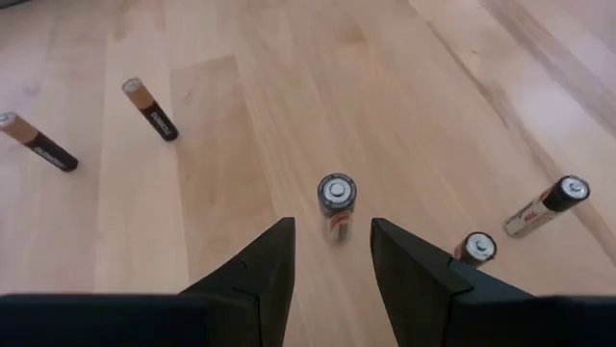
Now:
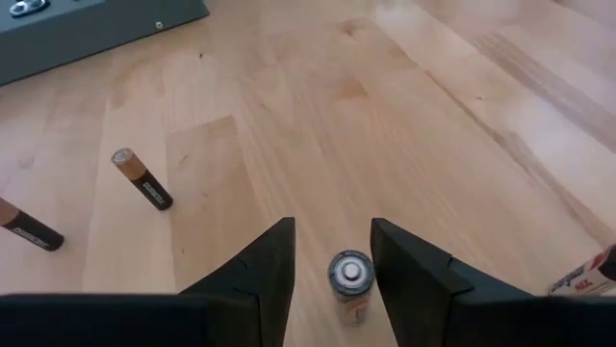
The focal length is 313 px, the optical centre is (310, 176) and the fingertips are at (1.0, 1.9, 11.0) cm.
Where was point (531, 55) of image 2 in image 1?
[531, 12]
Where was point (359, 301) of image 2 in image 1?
[342, 215]
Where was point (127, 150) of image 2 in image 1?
[136, 80]
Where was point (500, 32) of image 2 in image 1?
out of view
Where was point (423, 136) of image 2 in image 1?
[415, 86]
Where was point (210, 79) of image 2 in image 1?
[212, 15]
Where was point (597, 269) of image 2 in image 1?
[541, 202]
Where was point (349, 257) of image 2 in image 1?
[336, 179]
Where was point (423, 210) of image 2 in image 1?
[408, 154]
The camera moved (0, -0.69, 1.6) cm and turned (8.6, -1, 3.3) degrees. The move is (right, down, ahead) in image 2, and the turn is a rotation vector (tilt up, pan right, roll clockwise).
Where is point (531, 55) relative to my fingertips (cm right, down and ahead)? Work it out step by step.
Same point in image 1: (531, 12)
Lens distortion: small, but the point shifts too little to triangulate reliably
Depth by eye ≈ 21.8 cm
Right of the camera ≈ 15.6 cm
Down from the camera ≈ -8.6 cm
Offset = (right, down, depth) - fingertips = (15.6, -8.6, 21.8) - (1.0, 1.9, 11.0) = (14.6, -10.5, 10.8) cm
Between the fingers? no
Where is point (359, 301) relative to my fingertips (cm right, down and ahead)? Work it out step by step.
Same point in image 1: (342, 215)
Lens distortion: small
Corrected for the turn = (342, 215) rotated by (-8.6, 1, -3.3) degrees = (352, 262)
Disparity in y = 262 - 301 = -39 px
Pixels from centre = 262 - 176 = 86 px
Depth = (focal length × move down - pixels from centre × move ahead) / disparity = (313 × (-0.69) - 86 × 1.6) / (-39) = (-215.97 - 137.6) / (-39) = -353.57 / (-39) = 9.1 cm
Right of the camera = (x - centre x) × depth / focal length = (359 - 310) × 9.1 / 313 = 1.4 cm
Down from the camera = (y - centre y) × depth / focal length = (301 - 176) × 9.1 / 313 = 3.6 cm
Offset = (right, down, depth) - fingertips = (1.4, 3.6, 9.1) - (1.0, 1.9, 11.0) = (0.4, 1.7, -1.9) cm
Between the fingers? yes
